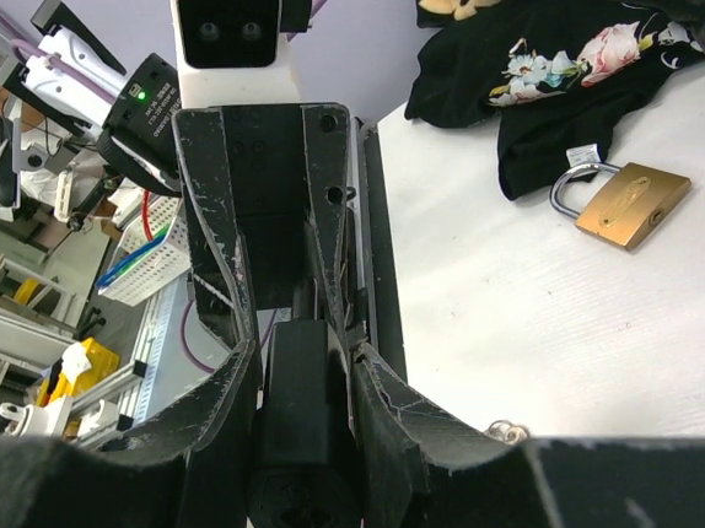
[request] is the brass padlock seen at (x=633, y=203) over 100 mm wide
[reply] No.
[request] How far into the scene is the brass padlock seen at (x=633, y=203), counting from the camera?
[reply] 372 mm.
